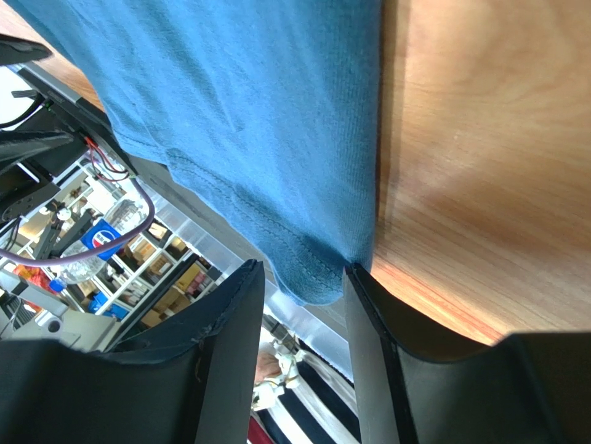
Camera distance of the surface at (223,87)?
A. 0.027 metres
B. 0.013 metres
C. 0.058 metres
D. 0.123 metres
D
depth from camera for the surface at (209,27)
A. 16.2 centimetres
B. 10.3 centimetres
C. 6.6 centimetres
B
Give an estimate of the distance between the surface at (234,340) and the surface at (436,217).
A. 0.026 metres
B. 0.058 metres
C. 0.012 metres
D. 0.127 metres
B
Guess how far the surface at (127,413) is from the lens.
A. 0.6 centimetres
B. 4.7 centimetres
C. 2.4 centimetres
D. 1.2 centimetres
B
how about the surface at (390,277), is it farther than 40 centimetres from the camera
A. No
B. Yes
A
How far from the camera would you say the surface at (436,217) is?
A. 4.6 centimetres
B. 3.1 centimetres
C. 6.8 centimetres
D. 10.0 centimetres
D
